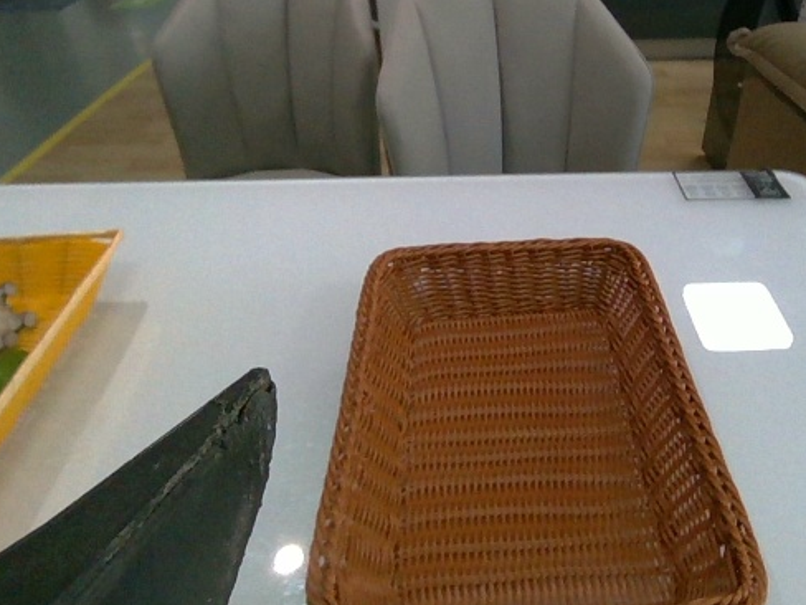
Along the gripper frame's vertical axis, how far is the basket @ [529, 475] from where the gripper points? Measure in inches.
down by 11.9
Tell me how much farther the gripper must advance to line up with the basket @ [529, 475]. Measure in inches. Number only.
9.5
